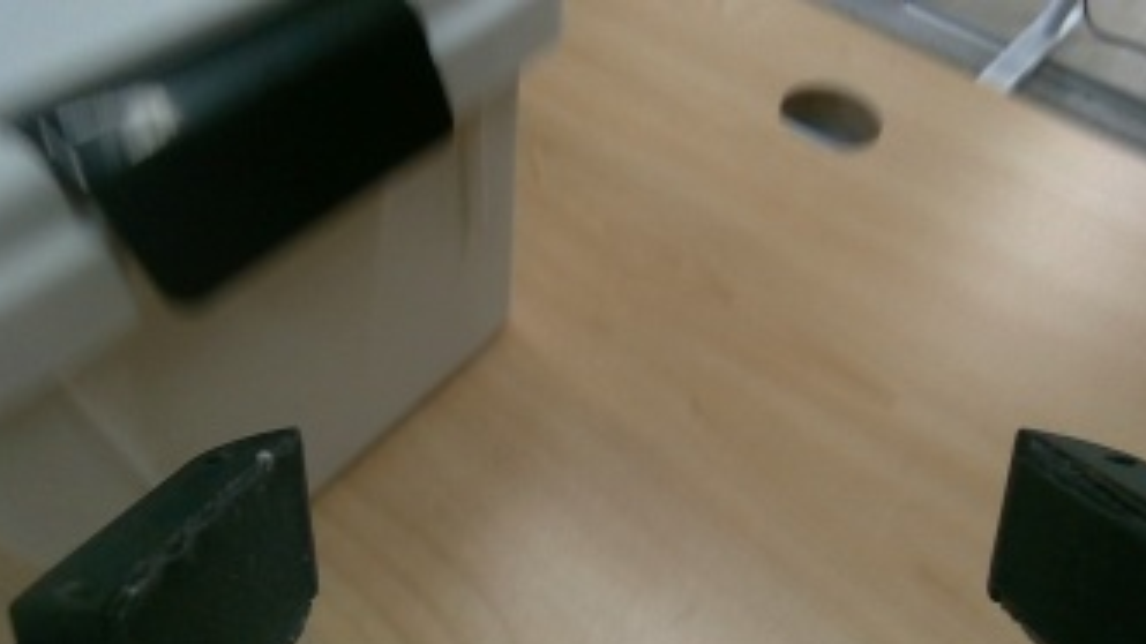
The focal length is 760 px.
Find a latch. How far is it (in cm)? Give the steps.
Position in the image: (257, 143)
Endpoints: (79, 213), (438, 67)
Size in pixels = √((438 − 79)² + (213 − 67)²) = 388 px
Real size ≈ 6.9 cm
Distance from the camera = focal length × real size / size in pixels = 760 × 6.9 / 388 = 13.5 cm
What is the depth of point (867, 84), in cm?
36.6
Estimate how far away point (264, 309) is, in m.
0.168
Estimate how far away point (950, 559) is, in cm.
23.7
